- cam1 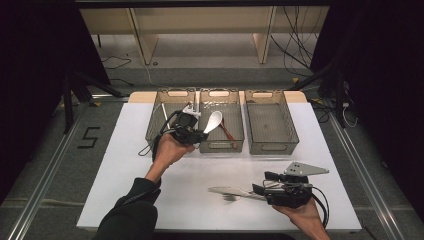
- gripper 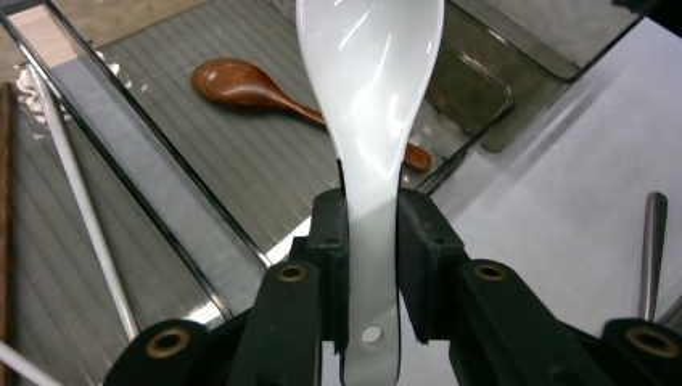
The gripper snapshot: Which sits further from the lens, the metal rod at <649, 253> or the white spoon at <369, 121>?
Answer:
the metal rod
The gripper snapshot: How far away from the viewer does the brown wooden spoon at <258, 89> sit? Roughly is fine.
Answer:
243 millimetres
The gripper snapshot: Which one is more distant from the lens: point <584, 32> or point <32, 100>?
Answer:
point <584, 32>
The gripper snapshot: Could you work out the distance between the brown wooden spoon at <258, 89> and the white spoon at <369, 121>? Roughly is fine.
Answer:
177 millimetres
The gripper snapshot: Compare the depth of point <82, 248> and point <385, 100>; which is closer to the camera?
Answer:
point <385, 100>
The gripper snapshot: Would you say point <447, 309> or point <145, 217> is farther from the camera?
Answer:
point <145, 217>
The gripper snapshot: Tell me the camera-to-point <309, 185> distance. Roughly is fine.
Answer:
230 millimetres
